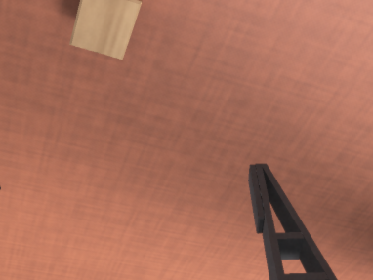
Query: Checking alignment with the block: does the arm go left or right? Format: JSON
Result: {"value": "left"}
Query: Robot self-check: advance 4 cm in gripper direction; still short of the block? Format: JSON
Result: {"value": true}
